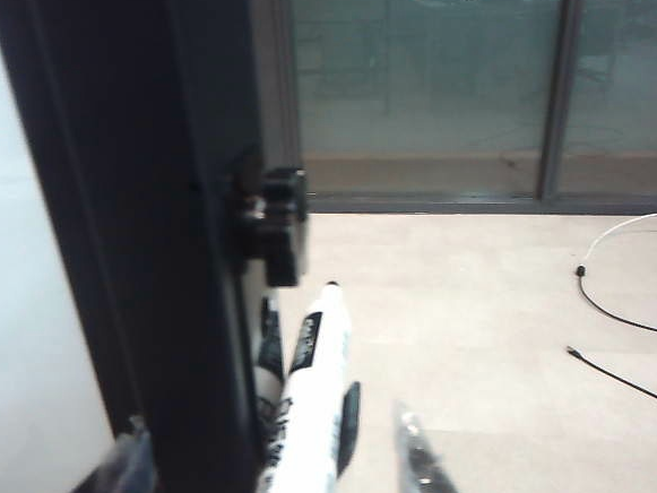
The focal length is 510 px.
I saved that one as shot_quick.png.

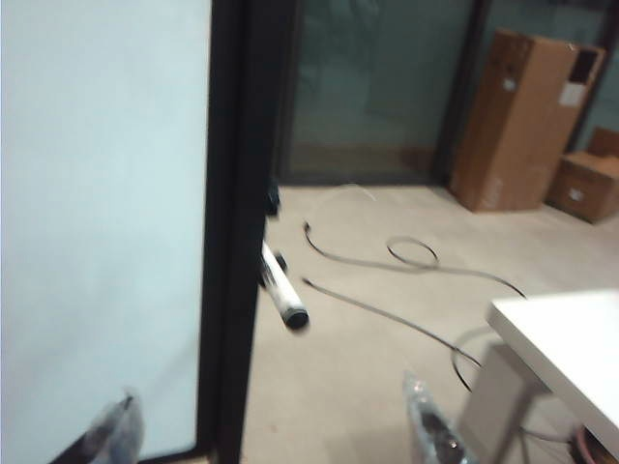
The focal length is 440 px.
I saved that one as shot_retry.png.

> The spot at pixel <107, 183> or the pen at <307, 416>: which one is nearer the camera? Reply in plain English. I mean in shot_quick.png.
The spot at pixel <107, 183> is the nearer one.
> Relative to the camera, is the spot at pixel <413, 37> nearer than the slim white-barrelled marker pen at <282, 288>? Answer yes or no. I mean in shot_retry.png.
no
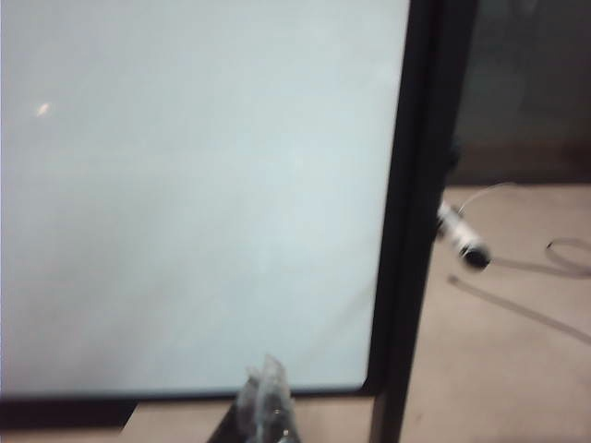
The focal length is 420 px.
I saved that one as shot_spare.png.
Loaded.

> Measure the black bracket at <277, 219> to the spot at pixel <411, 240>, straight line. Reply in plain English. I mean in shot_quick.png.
About 200.3 centimeters apart.
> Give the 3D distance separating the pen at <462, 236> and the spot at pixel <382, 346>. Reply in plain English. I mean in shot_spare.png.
Around 14.2 centimeters.
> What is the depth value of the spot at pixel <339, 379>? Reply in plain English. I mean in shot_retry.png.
Somewhere near 134.5 centimeters.
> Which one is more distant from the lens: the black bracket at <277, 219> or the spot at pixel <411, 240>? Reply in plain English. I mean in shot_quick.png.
I think the spot at pixel <411, 240>.
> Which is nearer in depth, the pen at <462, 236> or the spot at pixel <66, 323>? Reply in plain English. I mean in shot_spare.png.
That's the pen at <462, 236>.
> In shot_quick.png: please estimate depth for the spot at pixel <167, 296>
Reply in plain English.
It's 8.4 centimeters away.
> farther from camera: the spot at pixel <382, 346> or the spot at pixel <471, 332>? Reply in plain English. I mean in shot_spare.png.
The spot at pixel <471, 332>.
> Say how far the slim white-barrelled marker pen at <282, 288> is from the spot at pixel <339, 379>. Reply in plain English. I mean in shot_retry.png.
Approximately 115.3 centimeters.
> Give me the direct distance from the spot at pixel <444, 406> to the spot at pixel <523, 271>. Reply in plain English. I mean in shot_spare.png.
I get 86.8 centimeters.
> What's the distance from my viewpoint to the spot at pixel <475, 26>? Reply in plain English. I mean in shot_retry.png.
It's 257.9 centimeters away.
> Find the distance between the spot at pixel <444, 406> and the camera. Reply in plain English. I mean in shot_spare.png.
Maybe 114.9 centimeters.
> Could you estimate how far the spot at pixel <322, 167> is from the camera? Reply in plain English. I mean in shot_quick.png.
About 222.4 centimeters.
